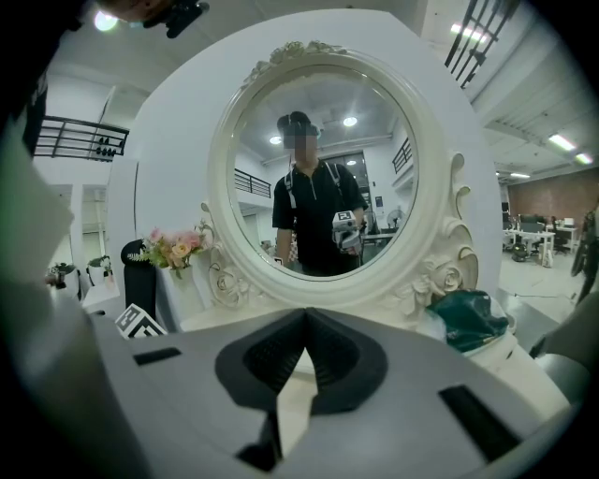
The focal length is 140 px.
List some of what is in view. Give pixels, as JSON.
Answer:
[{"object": "big round mirror", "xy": [318, 158]}]

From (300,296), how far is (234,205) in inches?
11.27

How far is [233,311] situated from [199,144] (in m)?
0.54

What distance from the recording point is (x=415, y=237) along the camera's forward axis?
212 mm

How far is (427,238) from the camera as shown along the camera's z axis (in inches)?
7.81

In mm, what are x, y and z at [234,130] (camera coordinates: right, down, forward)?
(-202, -316, 332)

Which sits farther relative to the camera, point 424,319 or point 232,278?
point 232,278

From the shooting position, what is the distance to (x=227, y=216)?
0.34 m

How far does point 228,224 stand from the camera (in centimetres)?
32.9

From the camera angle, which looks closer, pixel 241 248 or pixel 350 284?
pixel 350 284

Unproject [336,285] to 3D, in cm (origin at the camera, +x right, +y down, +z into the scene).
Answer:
(6.6, 9.5, 26.7)

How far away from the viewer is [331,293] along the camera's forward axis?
25.9 centimetres

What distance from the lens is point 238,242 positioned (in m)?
0.32

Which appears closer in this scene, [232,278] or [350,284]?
[350,284]

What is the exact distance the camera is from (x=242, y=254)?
31.5 centimetres

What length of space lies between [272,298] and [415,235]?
32.2cm

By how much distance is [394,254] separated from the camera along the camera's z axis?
0.757ft

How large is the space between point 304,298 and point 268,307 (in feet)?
0.37
